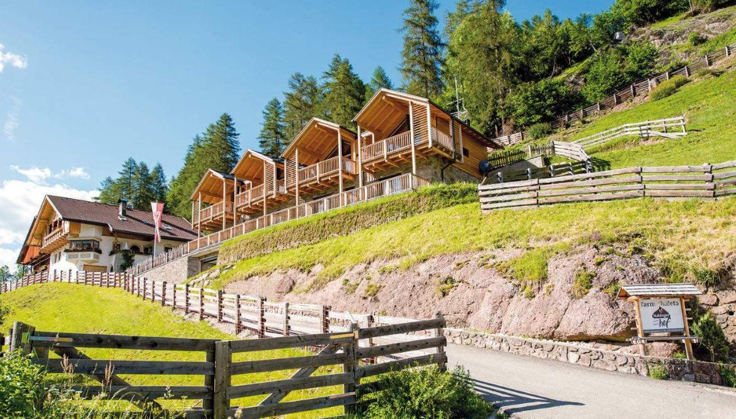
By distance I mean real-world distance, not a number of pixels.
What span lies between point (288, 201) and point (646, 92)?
3556 centimetres

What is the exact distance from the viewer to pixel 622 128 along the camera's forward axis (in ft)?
108

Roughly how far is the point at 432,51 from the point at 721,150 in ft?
103

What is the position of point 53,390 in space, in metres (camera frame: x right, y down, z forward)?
(-3.29, 1.89, 4.40)

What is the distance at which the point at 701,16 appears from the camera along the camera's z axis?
187 ft

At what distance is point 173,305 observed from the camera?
2004 centimetres

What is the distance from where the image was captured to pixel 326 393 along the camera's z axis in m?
8.29

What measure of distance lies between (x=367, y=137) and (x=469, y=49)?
24242 mm

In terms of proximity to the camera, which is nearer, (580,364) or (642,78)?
(580,364)

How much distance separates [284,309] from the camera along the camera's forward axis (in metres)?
12.8

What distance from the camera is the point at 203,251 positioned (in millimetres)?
32566

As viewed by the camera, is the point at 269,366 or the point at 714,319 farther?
the point at 714,319

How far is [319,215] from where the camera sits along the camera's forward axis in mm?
25585

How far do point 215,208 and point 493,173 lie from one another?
25143 mm

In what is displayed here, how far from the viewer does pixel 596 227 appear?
13.6 metres

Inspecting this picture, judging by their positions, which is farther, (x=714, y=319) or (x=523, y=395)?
(x=714, y=319)

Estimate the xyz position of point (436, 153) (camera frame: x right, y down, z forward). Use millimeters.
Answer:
(4108, -3408, 26294)

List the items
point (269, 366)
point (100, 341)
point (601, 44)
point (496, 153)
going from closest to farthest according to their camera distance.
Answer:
point (100, 341) → point (269, 366) → point (496, 153) → point (601, 44)

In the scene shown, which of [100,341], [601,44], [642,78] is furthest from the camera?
[601,44]

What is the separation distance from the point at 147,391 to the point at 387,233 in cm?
1579

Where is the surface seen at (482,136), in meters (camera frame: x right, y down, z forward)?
(8.13, -5.17, 31.04)

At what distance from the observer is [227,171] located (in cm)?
5658

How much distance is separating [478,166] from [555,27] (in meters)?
51.4
